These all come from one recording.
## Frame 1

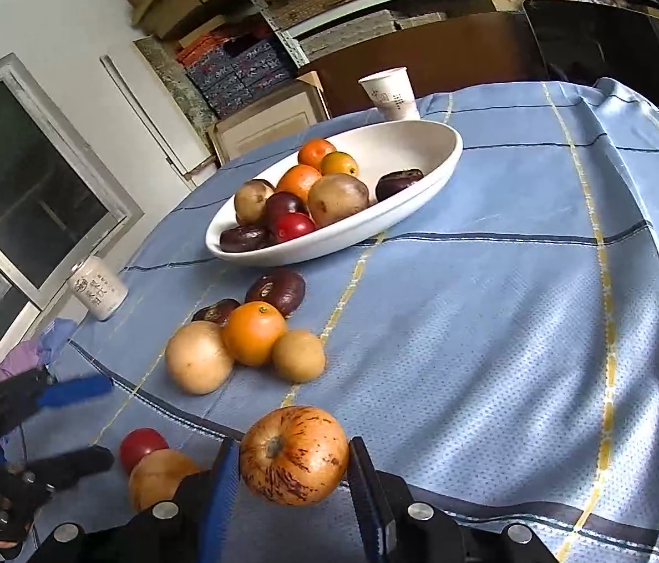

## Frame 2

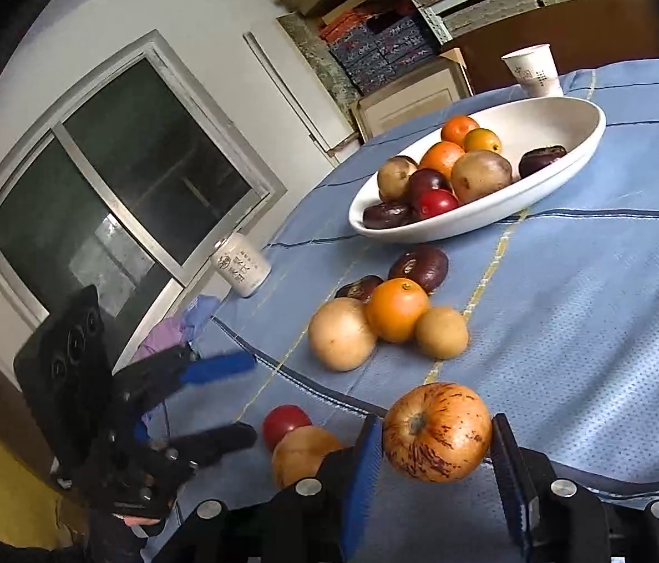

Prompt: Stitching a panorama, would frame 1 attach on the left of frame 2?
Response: no

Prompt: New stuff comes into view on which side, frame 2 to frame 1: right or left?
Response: right

